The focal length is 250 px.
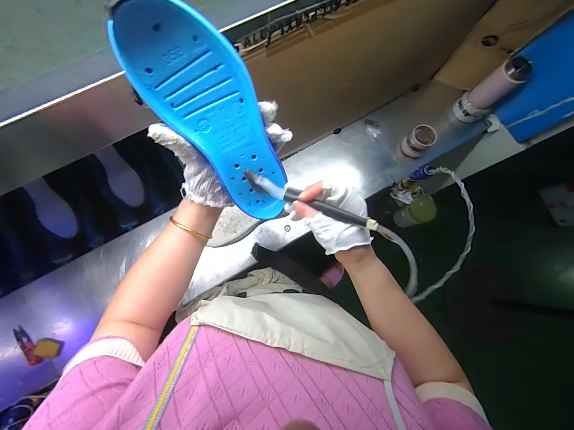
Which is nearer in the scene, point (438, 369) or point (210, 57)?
point (210, 57)

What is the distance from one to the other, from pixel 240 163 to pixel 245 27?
16.9 cm

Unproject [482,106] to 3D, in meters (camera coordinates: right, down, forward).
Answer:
(0.552, -0.306, 0.707)

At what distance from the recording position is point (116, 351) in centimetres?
25.6

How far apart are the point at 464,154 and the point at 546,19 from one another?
1.355 feet

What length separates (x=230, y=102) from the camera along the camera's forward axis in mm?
255

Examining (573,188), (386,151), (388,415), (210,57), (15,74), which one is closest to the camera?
(388,415)

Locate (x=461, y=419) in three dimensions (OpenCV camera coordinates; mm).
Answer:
(169, 199, 243)

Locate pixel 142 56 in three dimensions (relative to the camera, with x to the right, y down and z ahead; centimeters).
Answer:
(-11.8, -12.9, 20.4)

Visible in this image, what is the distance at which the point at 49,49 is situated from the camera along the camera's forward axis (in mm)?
283

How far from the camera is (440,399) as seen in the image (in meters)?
0.272

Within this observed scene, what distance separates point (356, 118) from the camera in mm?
736

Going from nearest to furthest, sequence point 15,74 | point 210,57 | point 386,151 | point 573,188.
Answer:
1. point 210,57
2. point 15,74
3. point 386,151
4. point 573,188

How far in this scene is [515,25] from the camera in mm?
574

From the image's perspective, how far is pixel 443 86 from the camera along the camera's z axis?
30.88 inches

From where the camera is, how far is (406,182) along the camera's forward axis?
668mm

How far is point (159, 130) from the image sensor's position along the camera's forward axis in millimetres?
239

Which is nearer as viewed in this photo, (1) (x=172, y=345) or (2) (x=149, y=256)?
(1) (x=172, y=345)

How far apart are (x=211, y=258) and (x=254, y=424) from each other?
2.679ft

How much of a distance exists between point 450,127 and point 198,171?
0.825 meters

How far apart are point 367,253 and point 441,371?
0.570ft

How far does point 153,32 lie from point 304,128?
468 millimetres

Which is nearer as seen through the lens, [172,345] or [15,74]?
[172,345]
